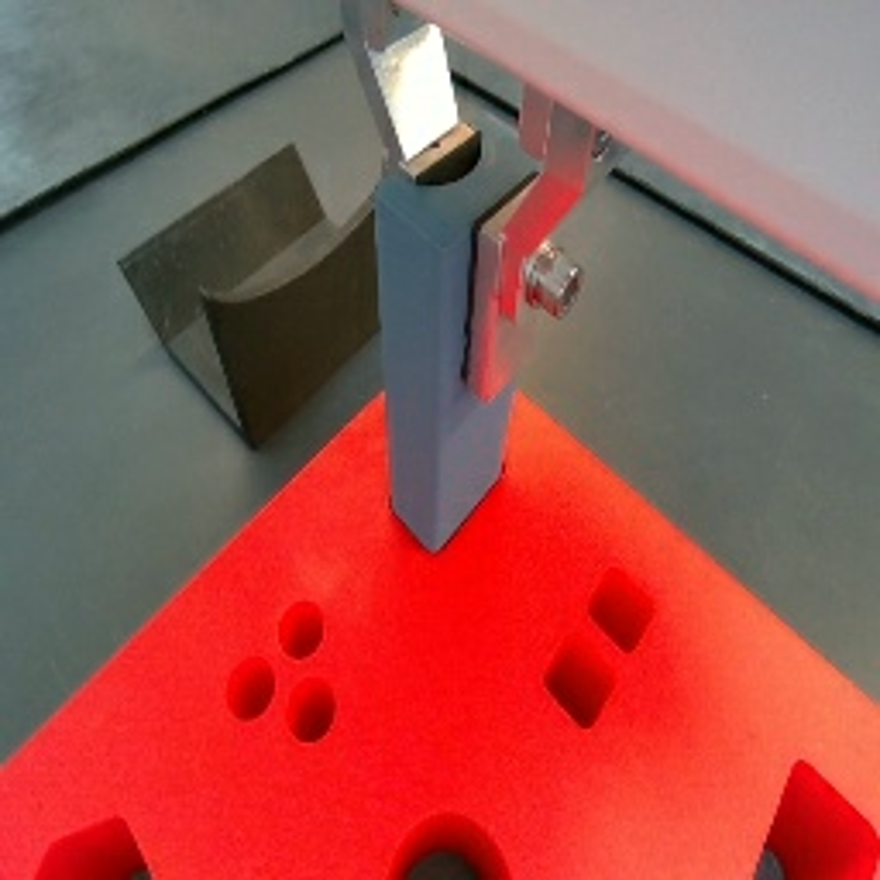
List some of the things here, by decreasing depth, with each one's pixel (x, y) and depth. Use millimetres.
1. dark gray metal bracket: [256, 293]; 230 mm
2. red board with holes: [572, 685]; 185 mm

